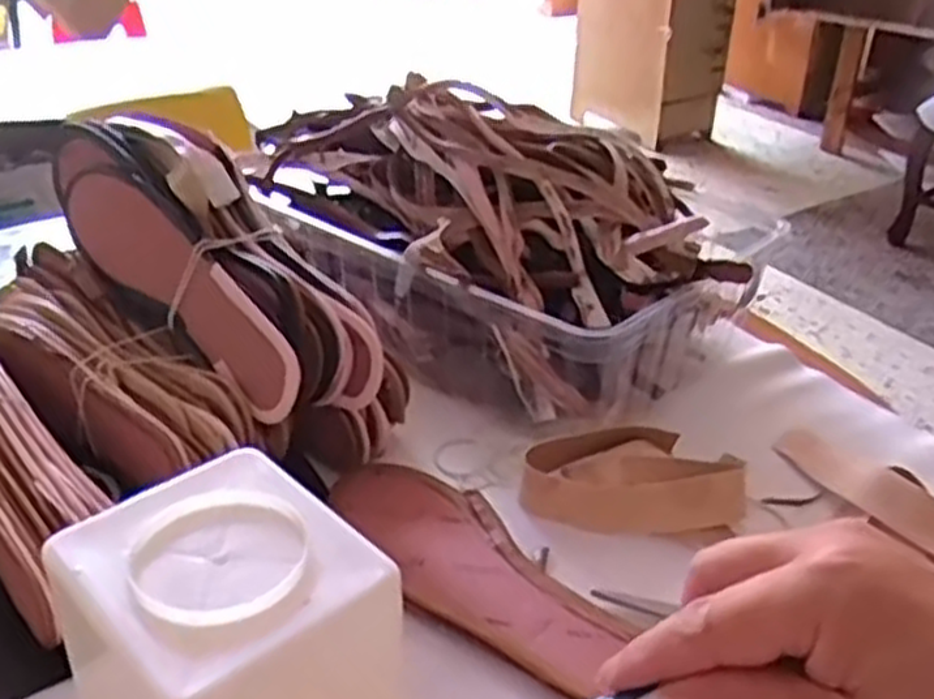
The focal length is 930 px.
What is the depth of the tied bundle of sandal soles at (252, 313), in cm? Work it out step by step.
Edge pixels: (66, 123), (385, 442)
True size ≈ 29.0 cm
Apparent size = √((385 - 66)² + (442 - 123)²) = 451 px
Distance from the camera = focal length × true size / apparent size = 930 × 29.0 / 451 = 59.8 cm
